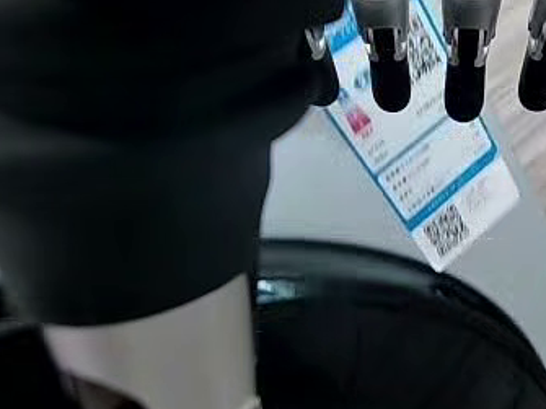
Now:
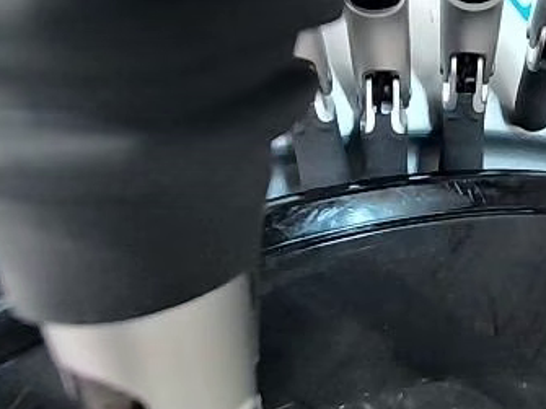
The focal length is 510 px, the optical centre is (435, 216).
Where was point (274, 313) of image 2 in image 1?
hidden
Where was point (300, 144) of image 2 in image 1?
hidden
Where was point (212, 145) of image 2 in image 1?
on the gripper
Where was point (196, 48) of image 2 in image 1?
on the gripper
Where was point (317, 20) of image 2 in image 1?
on the gripper
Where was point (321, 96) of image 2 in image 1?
hidden
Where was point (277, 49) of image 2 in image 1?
on the gripper
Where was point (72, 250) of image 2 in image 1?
on the gripper
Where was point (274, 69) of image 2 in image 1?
on the gripper
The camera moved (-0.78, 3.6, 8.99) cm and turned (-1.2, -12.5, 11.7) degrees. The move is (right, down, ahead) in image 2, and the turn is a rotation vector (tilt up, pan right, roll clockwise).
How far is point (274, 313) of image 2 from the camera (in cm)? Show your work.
In image 1: hidden, so can't triangulate
Depth by eye ~ 13.8 cm
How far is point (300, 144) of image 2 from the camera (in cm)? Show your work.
In image 1: hidden, so can't triangulate
Depth by eye ~ 12.9 cm
